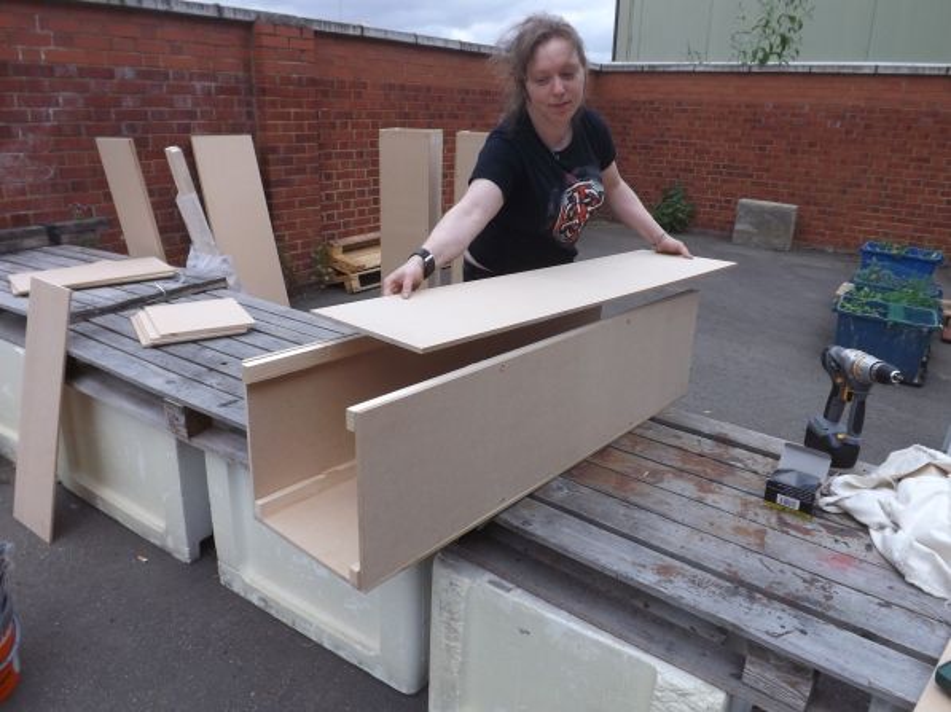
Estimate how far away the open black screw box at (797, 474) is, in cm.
180.2
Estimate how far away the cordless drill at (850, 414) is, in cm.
195.8
